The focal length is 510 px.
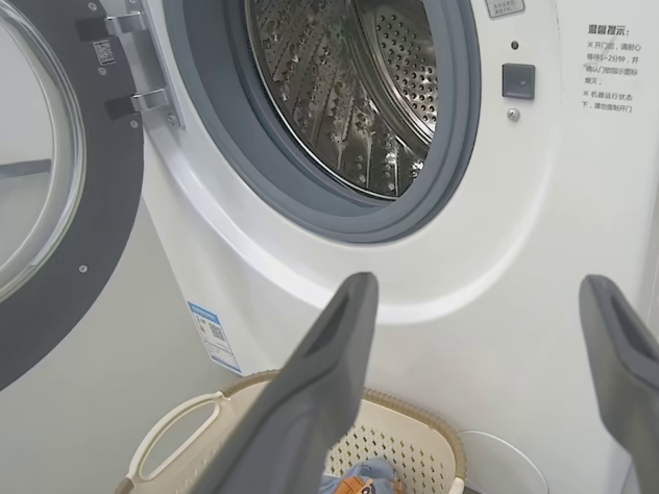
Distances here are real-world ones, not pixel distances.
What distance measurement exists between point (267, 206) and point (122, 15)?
221 mm

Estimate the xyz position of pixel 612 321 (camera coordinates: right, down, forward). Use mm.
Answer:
(49, 13, 81)

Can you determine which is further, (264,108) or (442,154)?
(264,108)

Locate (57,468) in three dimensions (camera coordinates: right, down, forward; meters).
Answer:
(-0.336, 0.281, 0.742)

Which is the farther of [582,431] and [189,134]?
[189,134]

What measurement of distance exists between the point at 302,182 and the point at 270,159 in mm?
42

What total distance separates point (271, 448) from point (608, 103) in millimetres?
269

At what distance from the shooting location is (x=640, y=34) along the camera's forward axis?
23.3 cm

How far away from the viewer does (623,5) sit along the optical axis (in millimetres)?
233

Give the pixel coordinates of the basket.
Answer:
(181, 435)

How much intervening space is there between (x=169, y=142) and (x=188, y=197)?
0.208ft

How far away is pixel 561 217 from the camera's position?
1.018 ft

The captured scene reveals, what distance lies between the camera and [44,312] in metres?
0.571

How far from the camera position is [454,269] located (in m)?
0.422

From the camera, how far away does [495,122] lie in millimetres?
336

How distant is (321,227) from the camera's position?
1.711 ft

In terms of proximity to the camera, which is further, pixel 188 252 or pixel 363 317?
pixel 188 252

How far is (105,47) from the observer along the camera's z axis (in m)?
0.546
